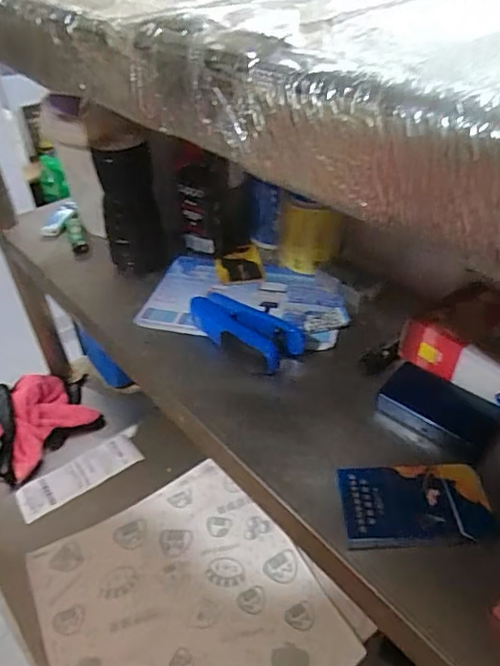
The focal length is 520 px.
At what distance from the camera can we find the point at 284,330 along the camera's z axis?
48.1 cm

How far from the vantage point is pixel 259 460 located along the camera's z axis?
15.74 inches

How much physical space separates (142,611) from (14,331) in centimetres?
93.0

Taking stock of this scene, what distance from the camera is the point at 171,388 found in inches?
18.36

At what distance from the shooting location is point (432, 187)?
0.16m

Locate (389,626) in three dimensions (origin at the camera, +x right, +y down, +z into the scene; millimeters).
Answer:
(90, 188, 333)

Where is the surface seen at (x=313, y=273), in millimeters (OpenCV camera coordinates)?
(72, -67, 587)

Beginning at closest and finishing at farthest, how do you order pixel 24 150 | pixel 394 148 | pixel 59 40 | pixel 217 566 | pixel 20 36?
1. pixel 394 148
2. pixel 59 40
3. pixel 20 36
4. pixel 217 566
5. pixel 24 150

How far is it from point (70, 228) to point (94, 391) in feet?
0.98

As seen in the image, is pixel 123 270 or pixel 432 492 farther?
pixel 123 270

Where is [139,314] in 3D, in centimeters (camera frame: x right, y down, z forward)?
(-11.5, -2.0, 54.4)

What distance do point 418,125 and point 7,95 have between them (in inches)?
58.06

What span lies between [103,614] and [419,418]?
1.302 feet

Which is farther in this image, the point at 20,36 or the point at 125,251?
the point at 125,251

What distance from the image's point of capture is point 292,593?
0.57 meters

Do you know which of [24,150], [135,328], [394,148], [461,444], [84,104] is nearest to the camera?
[394,148]

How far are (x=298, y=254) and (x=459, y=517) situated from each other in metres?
0.33

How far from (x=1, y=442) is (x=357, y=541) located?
1.950ft

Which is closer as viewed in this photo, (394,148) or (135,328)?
(394,148)

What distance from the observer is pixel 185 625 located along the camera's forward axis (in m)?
0.55

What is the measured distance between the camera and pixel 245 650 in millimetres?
527

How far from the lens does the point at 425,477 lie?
37.4cm

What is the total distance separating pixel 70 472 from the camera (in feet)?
2.37
